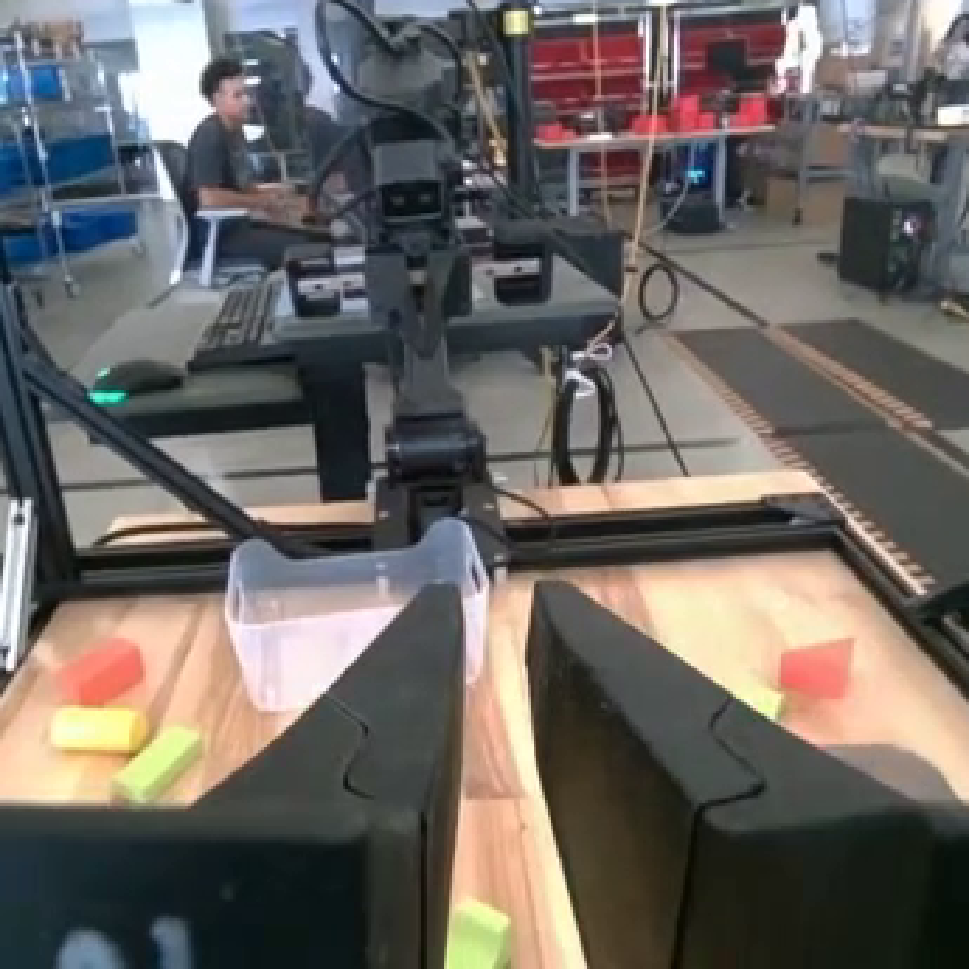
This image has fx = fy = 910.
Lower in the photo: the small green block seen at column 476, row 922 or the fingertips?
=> the small green block seen at column 476, row 922
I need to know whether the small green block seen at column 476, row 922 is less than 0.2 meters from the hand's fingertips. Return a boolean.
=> false
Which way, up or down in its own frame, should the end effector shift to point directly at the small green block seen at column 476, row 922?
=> down
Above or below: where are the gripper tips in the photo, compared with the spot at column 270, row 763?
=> above
